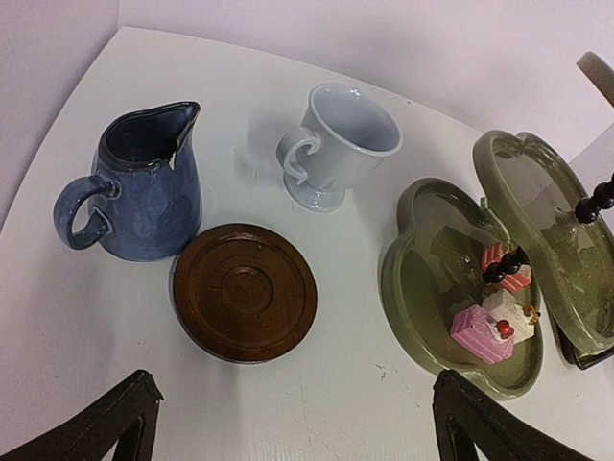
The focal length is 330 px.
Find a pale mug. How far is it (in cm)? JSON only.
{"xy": [336, 165], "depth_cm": 25.4}
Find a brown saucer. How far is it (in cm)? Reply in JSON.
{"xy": [244, 285], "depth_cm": 23.9}
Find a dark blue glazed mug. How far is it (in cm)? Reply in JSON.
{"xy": [141, 191], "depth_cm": 18.1}
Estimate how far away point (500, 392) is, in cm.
25.8
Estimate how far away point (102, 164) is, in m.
0.167
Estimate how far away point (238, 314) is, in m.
0.225
